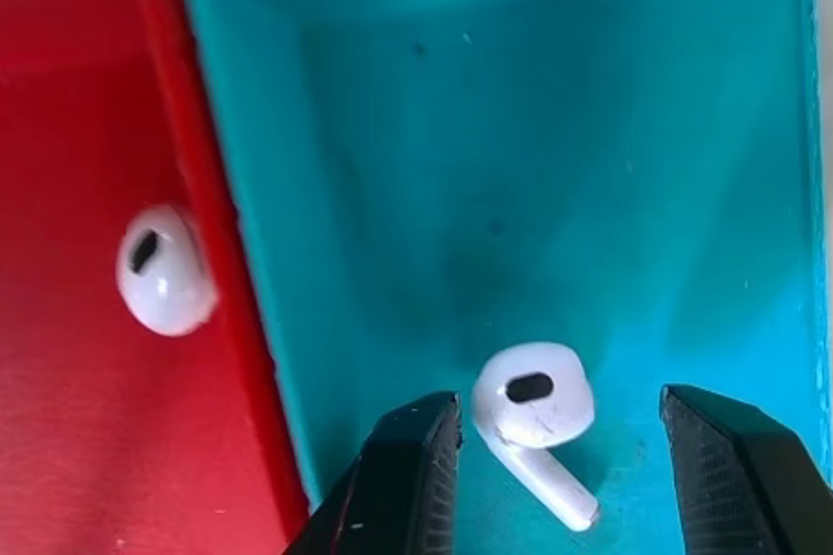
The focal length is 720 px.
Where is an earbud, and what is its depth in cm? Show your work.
Location: (532, 411)
Opposite edges: (482, 439), (579, 435)
Size in the image = sqrt((579 - 482)^2 + (439 - 435)^2) = 97 px
Actual size: about 1.4 cm
Distance = focal length * actual size / size in the image = 720 * 1.4 / 97 = 10.4 cm
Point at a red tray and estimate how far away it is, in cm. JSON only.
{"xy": [42, 517], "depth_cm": 11.4}
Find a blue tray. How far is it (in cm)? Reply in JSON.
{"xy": [682, 152], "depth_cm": 10.6}
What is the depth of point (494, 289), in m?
0.111
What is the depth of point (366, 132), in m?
0.104
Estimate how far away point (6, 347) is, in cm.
10.6
